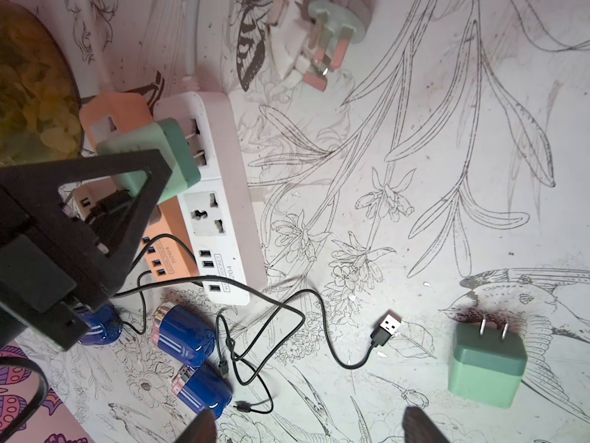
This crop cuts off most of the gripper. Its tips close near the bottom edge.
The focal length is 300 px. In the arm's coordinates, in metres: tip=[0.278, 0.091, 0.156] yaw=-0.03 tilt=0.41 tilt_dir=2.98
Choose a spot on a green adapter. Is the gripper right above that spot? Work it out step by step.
Green adapter: at (490, 355)
Where the gripper would land: (390, 251)
Offset right in the picture: about 0.074 m
Offset up in the picture: about -0.047 m
Picture right, in the arm's axes = (cos(yaw), sin(yaw)) = (cos(-0.03), sin(-0.03)) = (1.000, -0.030)
Picture up, in the arm's axes = (-sin(yaw), cos(yaw)) = (0.030, 1.000)
Move = offset right * picture right + offset up * picture up = 0.074 * (1.000, -0.030) + (-0.047) * (0.030, 1.000) = (0.073, -0.049) m
Goal = tip + move = (0.278, 0.091) + (0.073, -0.049) = (0.351, 0.042) m
Length of the move = sqrt(0.073^2 + (-0.049)^2) = 0.088 m
Lined up (within 0.02 m)? 0.088 >= 0.02, so no
